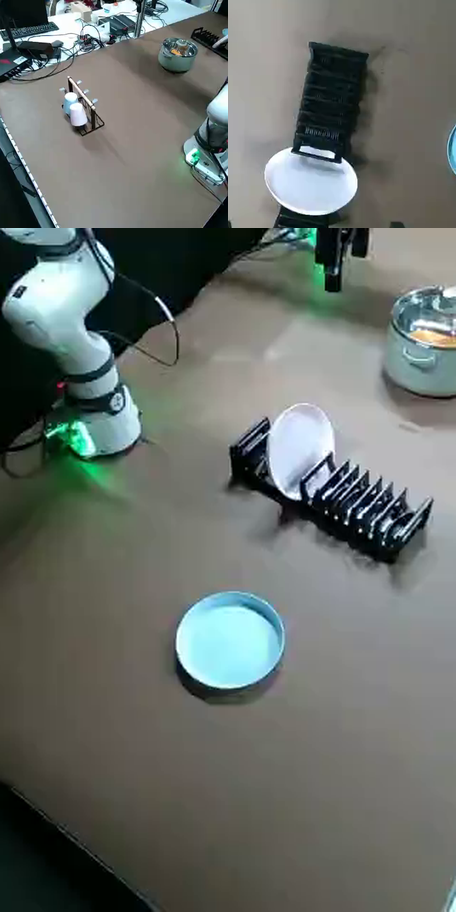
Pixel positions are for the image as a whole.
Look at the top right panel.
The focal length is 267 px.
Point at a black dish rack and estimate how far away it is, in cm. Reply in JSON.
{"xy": [333, 91], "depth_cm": 56.8}
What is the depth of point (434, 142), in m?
0.60
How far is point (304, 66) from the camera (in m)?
0.59
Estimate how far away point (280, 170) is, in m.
0.54
